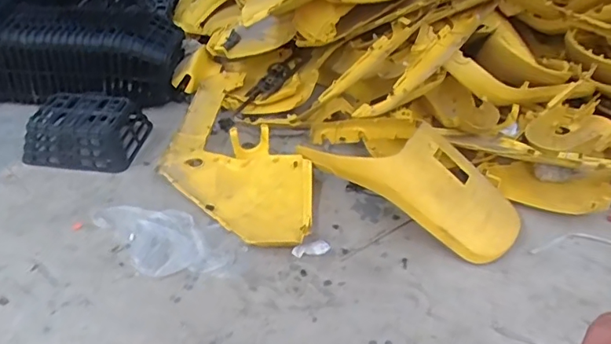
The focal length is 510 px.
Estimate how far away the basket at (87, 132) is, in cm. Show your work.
Opposite edges: (26, 125), (146, 138)
Real span ≈ 35.3 cm
Span in pixels = √((146 - 26)² + (138 - 125)²) = 121 px
Depth = focal length · real span / span in pixels = 510 · 35.3 / 121 = 148.8 cm
